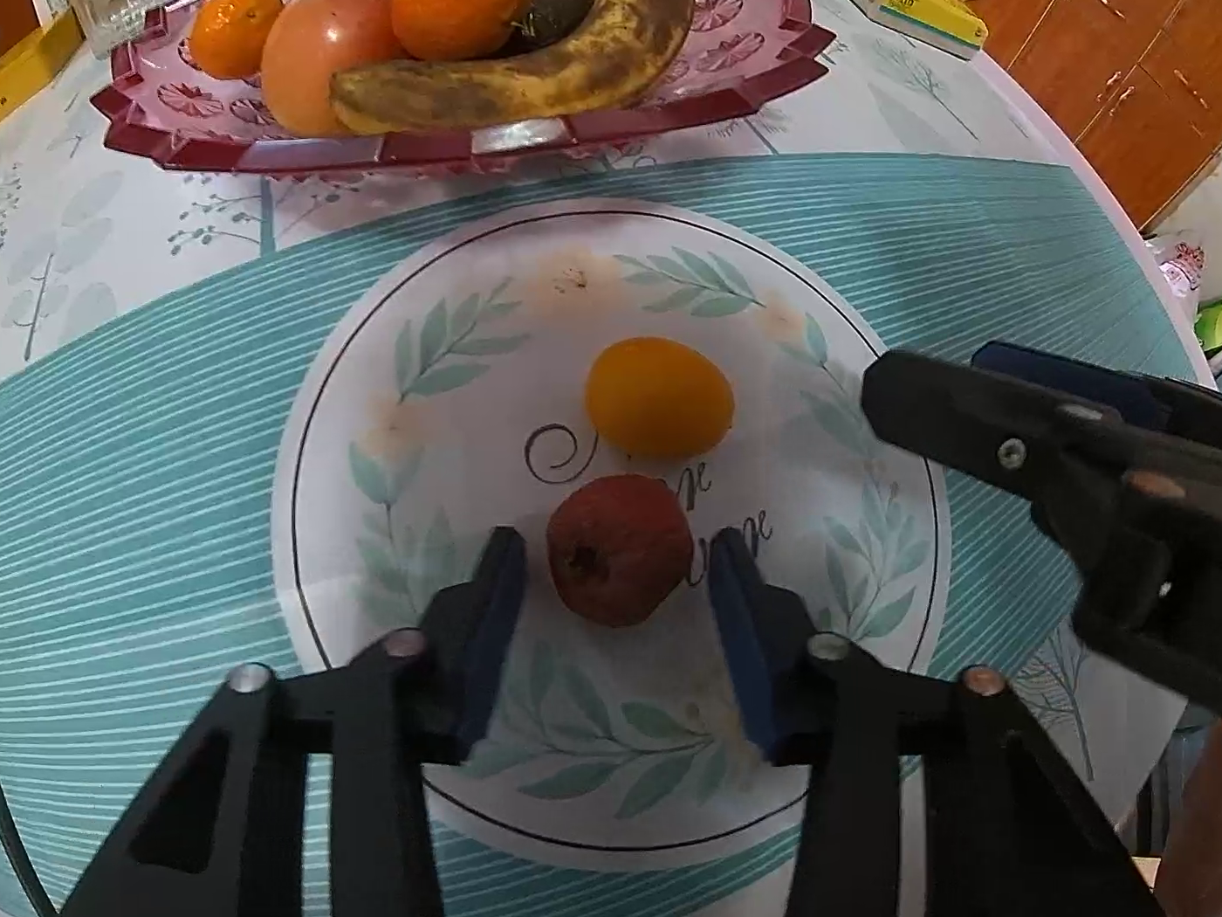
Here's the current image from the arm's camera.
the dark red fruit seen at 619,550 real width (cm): 3.2
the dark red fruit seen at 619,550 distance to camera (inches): 4.1
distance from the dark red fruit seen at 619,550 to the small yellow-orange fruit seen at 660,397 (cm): 3.6
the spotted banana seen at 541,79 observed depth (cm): 13.6
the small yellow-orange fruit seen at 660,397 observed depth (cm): 12.2
